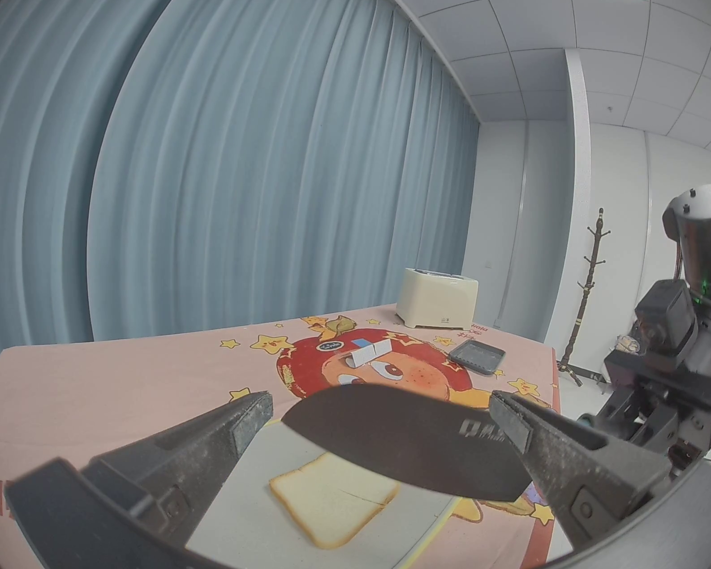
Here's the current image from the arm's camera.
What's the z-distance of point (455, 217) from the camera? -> It's roughly 91.6 inches from the lens.
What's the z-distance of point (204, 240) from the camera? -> It's roughly 31.2 inches from the lens.
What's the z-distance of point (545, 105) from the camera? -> It's roughly 63.8 inches from the lens.
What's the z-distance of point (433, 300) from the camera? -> It's roughly 25.3 inches from the lens.
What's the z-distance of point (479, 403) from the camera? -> It's roughly 12.6 inches from the lens.
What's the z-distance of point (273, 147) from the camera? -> It's roughly 35.2 inches from the lens.
